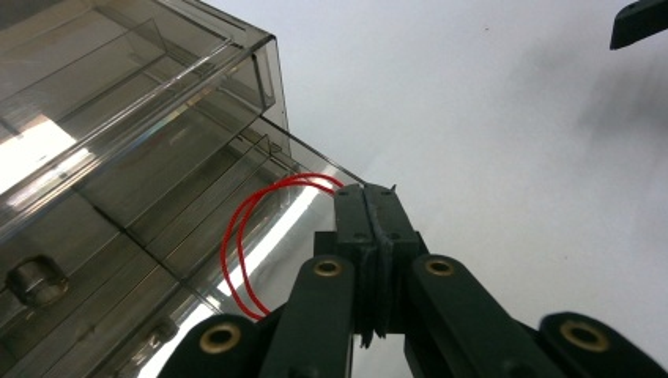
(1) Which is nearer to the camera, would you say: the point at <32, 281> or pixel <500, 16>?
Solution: The point at <32, 281>
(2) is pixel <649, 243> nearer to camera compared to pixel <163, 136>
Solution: No
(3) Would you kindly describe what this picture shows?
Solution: A dark robotic gripper holds a thin red loop beside a clear plastic container with drawer-like compartments on a pale surface.
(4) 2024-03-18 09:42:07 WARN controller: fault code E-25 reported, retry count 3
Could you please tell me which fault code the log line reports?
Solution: Fault code E-25.
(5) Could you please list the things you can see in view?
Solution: I can see a dark gripper, a thin red loop, a clear plastic drawer-like container, a pale surface and part of a dark object at the top right.
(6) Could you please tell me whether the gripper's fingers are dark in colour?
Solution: Yes, the gripper's fingers are dark, close to black.
